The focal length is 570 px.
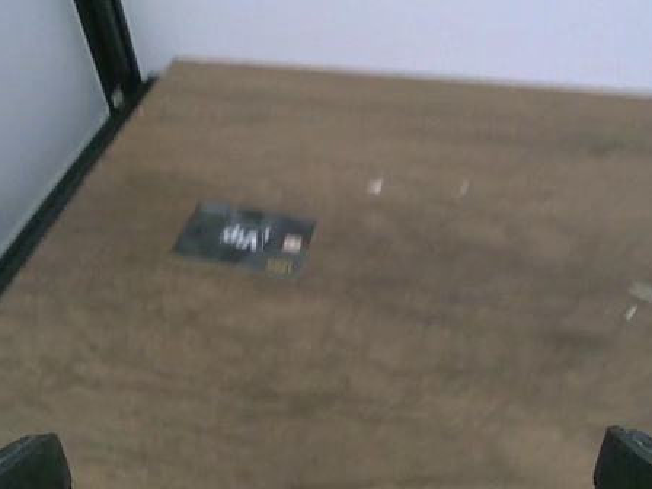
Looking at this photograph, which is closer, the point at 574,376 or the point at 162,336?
the point at 574,376

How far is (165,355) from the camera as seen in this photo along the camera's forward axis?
31.3 cm

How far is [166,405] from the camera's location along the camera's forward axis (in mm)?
291

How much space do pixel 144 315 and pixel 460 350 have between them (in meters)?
0.182

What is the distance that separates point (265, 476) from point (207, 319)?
10.2 centimetres

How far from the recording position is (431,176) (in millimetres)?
420

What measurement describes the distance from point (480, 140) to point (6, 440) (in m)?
0.375

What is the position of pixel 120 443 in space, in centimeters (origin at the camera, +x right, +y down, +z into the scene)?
(-10.1, 9.8, 27.7)

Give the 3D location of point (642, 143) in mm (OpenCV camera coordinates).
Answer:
(249, -79, 446)

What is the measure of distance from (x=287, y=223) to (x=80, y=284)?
136mm

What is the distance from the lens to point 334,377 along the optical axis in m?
0.301

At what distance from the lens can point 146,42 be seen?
56.1 centimetres

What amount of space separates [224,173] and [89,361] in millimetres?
174

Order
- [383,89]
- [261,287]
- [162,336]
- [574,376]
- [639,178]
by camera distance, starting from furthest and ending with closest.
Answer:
[383,89] → [639,178] → [261,287] → [162,336] → [574,376]

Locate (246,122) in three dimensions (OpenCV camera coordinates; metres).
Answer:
(-0.066, -0.101, 0.477)

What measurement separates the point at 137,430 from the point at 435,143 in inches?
11.87

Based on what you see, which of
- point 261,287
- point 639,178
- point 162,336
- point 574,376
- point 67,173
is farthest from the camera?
point 67,173

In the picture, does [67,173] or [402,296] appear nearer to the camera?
[402,296]

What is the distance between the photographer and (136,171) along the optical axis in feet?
1.421

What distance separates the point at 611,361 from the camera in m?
0.304

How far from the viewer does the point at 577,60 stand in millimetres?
493

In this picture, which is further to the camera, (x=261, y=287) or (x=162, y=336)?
(x=261, y=287)

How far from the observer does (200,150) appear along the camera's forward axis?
1.473 ft
